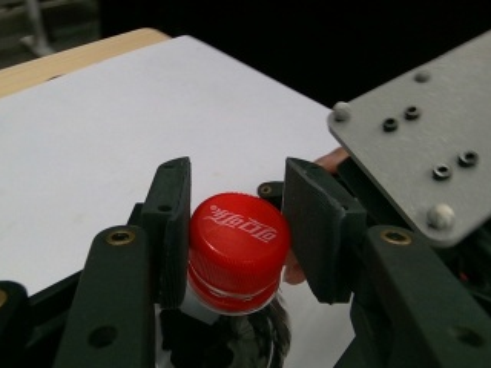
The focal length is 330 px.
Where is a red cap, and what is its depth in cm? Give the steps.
Position in the image: (238, 226)
Edges: (239, 193), (239, 313)
Span in the image = 313 - 193 = 120 px
Physical span ≈ 3.6 cm
Distance = focal length * physical span / span in the image = 330 * 3.6 / 120 = 9.9 cm
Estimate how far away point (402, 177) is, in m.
0.096
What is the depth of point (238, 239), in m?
0.094
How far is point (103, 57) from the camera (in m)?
0.552
